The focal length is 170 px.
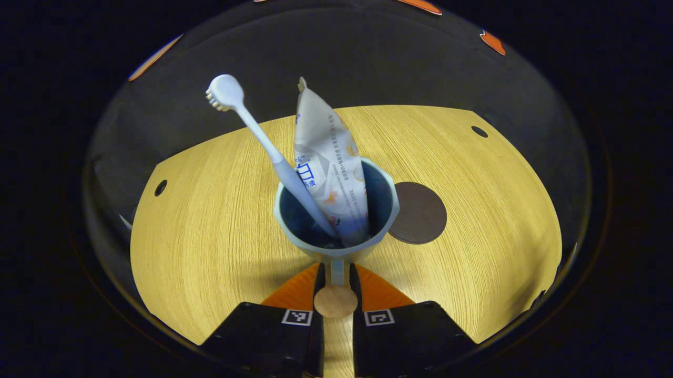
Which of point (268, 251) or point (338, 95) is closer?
point (268, 251)

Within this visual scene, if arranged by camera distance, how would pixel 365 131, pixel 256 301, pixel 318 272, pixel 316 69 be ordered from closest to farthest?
1. pixel 318 272
2. pixel 256 301
3. pixel 316 69
4. pixel 365 131

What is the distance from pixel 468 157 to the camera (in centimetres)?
30.4

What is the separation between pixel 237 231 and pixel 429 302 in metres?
0.284

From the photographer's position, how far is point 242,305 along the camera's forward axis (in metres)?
0.064

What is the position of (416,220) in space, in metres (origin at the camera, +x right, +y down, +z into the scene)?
(0.123, 0.048, 0.229)

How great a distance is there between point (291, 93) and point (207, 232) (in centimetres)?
36.6

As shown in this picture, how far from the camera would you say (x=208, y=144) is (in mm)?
397

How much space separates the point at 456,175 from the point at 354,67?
1.078 ft

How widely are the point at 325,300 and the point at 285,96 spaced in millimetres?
397

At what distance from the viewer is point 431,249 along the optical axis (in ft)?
0.678

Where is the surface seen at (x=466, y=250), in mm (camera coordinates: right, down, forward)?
(211, 106, 195)

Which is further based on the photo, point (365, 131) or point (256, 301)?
point (365, 131)

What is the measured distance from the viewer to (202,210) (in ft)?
0.894

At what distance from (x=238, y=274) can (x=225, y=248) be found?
0.058 meters

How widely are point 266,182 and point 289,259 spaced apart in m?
0.171

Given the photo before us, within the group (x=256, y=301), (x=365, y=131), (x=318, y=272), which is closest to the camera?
(x=318, y=272)

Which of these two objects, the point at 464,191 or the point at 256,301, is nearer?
the point at 256,301

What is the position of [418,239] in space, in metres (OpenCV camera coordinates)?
(0.120, 0.077, 0.213)

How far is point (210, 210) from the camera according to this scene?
0.896 ft

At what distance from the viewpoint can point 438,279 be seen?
0.580 ft

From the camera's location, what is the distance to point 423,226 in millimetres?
223

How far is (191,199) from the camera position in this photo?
292mm
